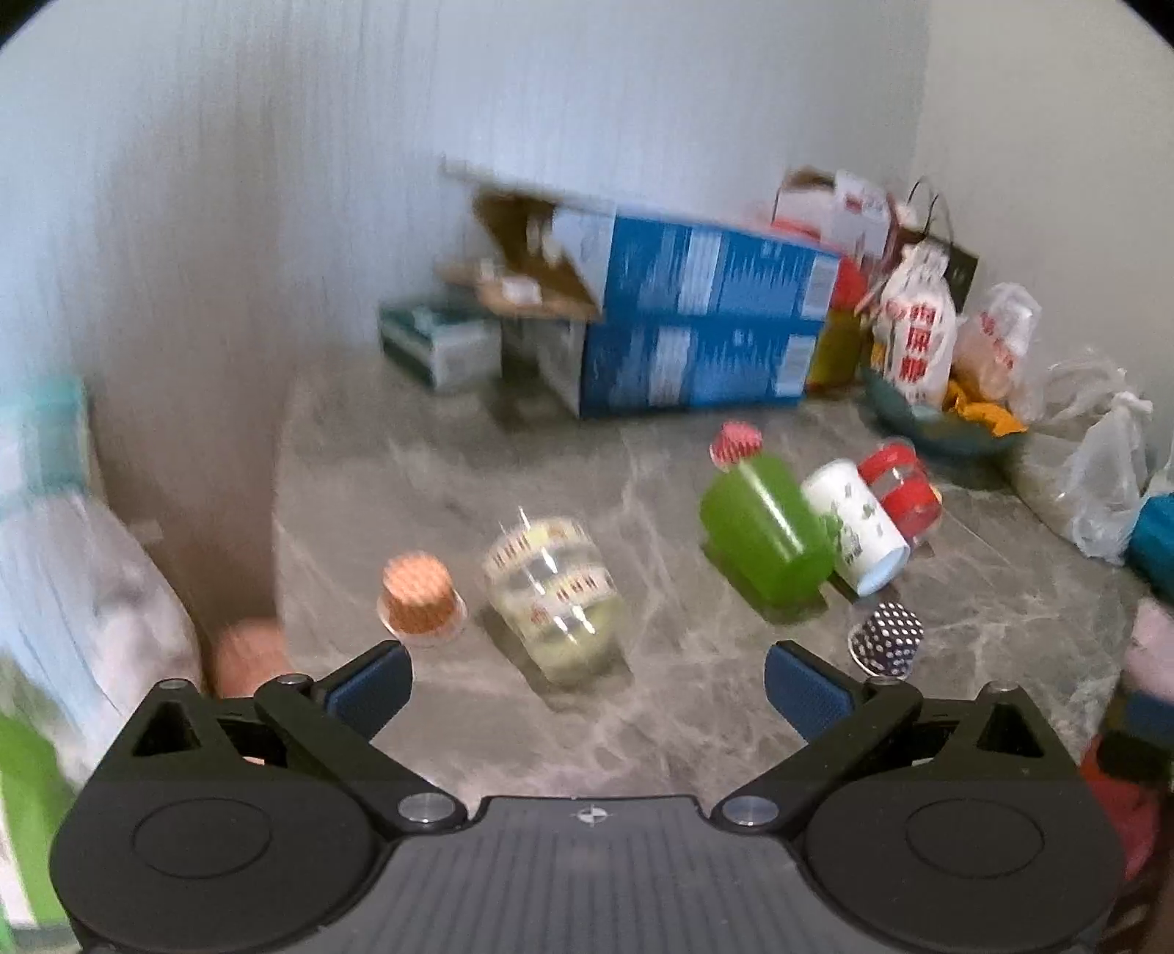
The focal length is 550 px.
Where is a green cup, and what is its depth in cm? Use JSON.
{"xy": [760, 521], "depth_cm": 33.5}
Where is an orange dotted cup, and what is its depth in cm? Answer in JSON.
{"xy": [422, 607], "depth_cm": 28.5}
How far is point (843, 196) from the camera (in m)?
0.671
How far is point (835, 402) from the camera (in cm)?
66.9
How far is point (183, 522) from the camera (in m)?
0.611
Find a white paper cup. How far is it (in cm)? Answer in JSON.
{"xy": [870, 544], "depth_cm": 33.8}
